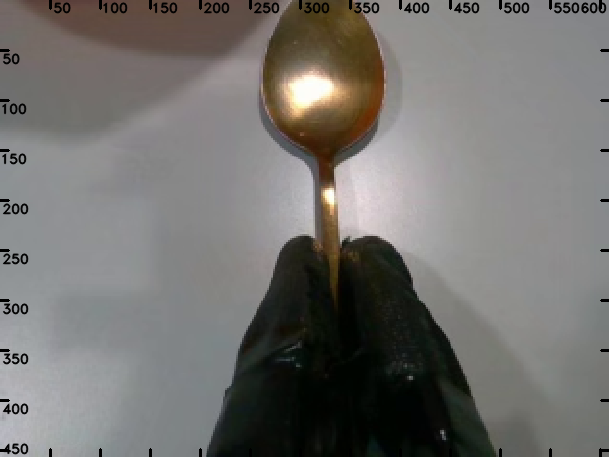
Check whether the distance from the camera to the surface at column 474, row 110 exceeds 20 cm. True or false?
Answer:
False.
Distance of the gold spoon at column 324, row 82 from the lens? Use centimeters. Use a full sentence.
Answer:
From the viewpoint of this photo, the gold spoon at column 324, row 82 is 11.3 cm away.
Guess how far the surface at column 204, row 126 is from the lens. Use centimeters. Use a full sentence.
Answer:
From the look of it, the surface at column 204, row 126 is 12.1 cm from the camera.
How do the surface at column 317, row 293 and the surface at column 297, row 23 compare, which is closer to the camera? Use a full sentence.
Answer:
Of the surface at column 317, row 293 and the surface at column 297, row 23, the lower depth value goes to the surface at column 317, row 293.
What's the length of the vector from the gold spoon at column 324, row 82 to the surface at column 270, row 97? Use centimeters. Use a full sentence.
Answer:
A string stretched from the gold spoon at column 324, row 82 to the surface at column 270, row 97 would measure 1.6 cm.
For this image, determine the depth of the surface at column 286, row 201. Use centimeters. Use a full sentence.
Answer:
In this image, the depth of the surface at column 286, row 201 is roughly 11.5 cm.
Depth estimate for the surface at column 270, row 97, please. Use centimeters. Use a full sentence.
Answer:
The z-distance from the camera to the surface at column 270, row 97 is 11.4 cm.
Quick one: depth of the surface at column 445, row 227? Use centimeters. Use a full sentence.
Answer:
Seen from the camera, the surface at column 445, row 227 lies at a depth of 11.3 cm.
